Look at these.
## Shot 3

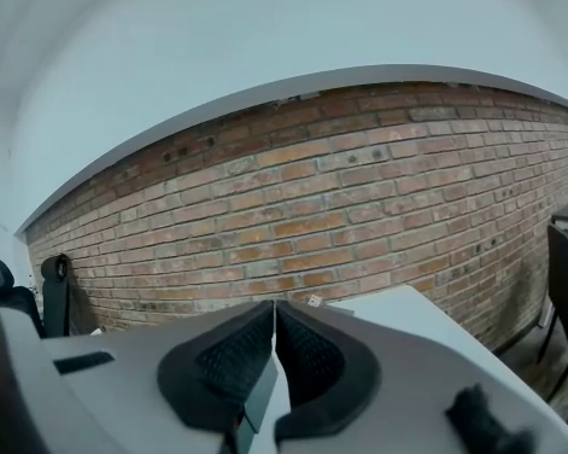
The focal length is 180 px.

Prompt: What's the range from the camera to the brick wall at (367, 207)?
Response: ~0.557 meters

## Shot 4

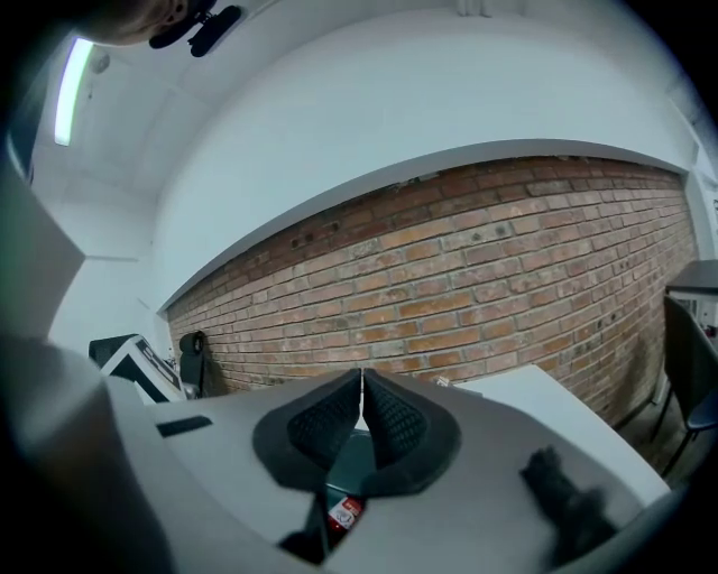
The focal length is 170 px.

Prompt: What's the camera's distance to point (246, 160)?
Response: ~0.597 meters

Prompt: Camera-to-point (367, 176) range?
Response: ~0.434 meters

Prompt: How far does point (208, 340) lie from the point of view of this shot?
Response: ~0.959 meters

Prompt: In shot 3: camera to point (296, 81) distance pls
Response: ~0.410 meters

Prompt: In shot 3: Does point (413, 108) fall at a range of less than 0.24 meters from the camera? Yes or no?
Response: no

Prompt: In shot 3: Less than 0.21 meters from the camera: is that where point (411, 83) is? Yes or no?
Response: no

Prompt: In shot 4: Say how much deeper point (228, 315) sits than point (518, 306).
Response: ~0.427 meters

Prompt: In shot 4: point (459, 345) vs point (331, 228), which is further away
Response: point (331, 228)

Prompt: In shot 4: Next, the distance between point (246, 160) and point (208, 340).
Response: ~1.202 meters

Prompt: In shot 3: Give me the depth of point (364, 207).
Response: ~0.558 meters

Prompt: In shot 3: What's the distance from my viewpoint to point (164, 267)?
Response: ~0.647 meters

